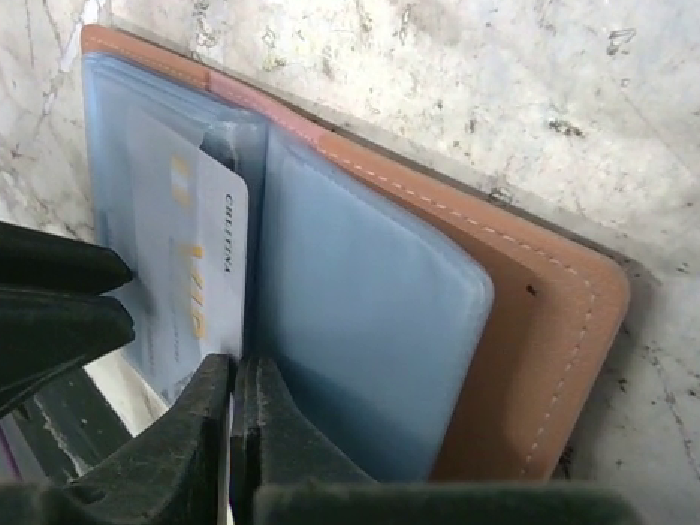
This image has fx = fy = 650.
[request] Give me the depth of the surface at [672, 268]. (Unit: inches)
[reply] 3.4 inches from the camera.
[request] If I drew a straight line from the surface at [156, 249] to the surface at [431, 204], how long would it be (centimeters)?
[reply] About 8.5 centimeters.
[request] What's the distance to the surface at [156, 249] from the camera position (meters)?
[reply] 0.162 meters.
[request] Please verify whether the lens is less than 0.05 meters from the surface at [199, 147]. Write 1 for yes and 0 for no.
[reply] 0
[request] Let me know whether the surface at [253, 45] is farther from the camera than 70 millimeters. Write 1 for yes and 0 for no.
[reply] 1
